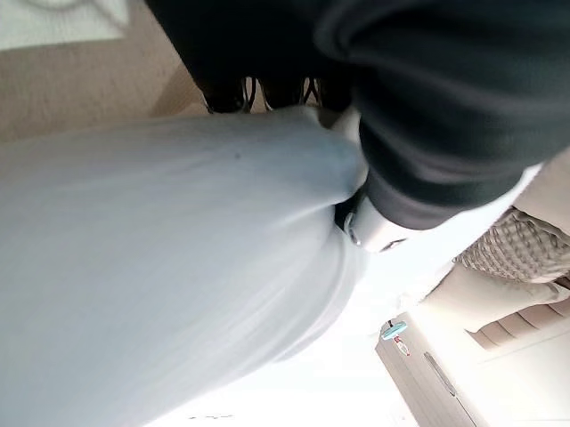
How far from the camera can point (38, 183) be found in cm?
10.6

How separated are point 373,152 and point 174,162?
84mm

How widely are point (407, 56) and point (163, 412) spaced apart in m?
0.171

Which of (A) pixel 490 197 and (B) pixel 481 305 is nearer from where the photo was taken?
(A) pixel 490 197

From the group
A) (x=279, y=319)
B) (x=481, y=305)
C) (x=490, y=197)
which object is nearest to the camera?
(x=490, y=197)

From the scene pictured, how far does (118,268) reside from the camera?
112 millimetres

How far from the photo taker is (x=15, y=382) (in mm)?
101

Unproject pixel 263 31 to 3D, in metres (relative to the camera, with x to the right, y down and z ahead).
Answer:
(-0.010, -0.070, 0.099)

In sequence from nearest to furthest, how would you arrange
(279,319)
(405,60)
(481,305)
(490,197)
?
(405,60) < (490,197) < (279,319) < (481,305)

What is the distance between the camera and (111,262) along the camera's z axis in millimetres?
111

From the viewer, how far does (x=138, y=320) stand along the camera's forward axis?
0.115m

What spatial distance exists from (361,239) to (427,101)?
82mm

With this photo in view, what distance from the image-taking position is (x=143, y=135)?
0.399ft

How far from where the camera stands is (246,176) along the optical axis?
0.129m

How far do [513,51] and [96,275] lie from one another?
0.142 metres

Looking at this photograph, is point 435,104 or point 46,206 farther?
point 46,206

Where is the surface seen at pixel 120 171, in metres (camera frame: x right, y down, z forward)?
(-0.071, -0.024, 0.116)

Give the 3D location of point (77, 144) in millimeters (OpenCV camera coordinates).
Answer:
(-87, -35, 113)

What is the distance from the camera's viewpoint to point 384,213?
0.368 feet

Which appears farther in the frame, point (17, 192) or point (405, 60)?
point (17, 192)

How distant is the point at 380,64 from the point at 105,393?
154mm

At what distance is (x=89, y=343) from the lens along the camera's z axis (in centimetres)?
10.9

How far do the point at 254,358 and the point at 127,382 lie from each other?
0.059 meters
